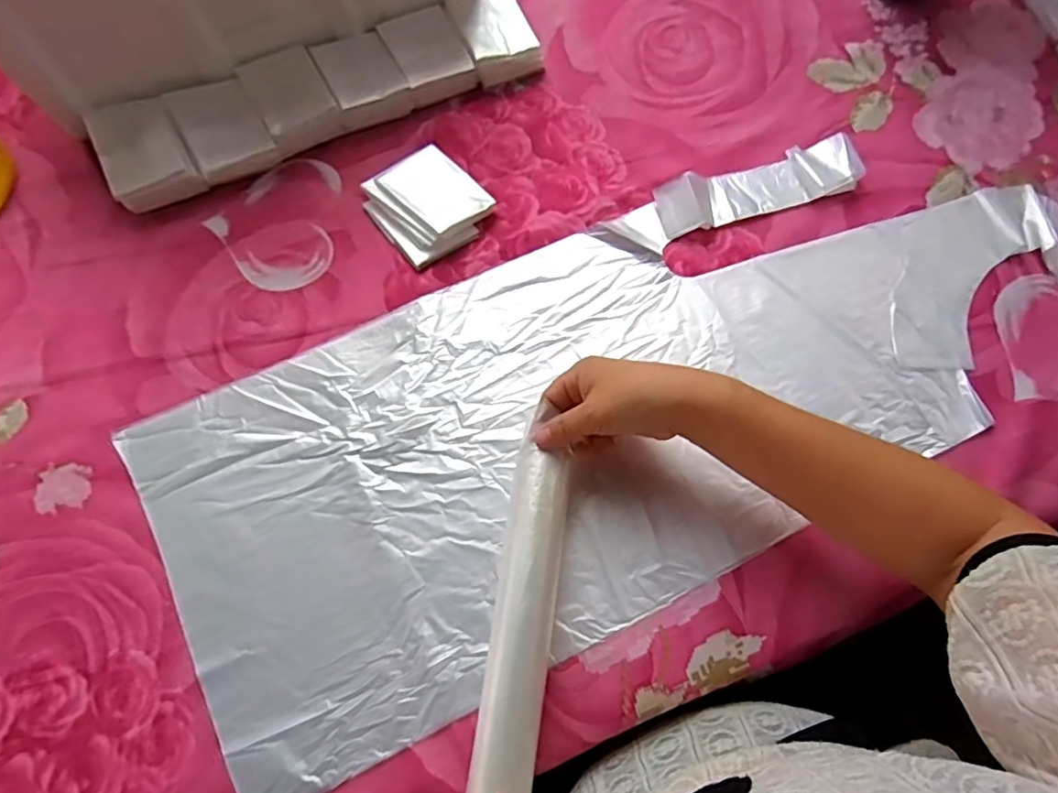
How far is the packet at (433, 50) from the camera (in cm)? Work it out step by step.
Endpoints: (408, 14), (450, 97)
Actual size ≈ 8.7 cm
Size in the image = √((450 − 408)² + (97 − 14)²) = 93 px
Focal length ≈ 590 px
Distance from the camera = focal length × actual size ÷ size in the image = 590 × 8.7 ÷ 93 = 55.2 cm
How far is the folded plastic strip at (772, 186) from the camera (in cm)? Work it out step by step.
Endpoints: (660, 221), (859, 157)
Actual size ≈ 18.3 cm
Size in the image = √((859 − 660)² + (221 − 157)²) = 209 px
Distance from the camera = focal length × actual size ÷ size in the image = 590 × 18.3 ÷ 209 = 51.7 cm
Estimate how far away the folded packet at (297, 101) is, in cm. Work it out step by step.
Endpoints: (266, 56), (316, 145)
Actual size ≈ 9.1 cm
Size in the image = √((316 − 266)² + (145 − 56)²) = 102 px
Distance from the camera = focal length × actual size ÷ size in the image = 590 × 9.1 ÷ 102 = 52.6 cm
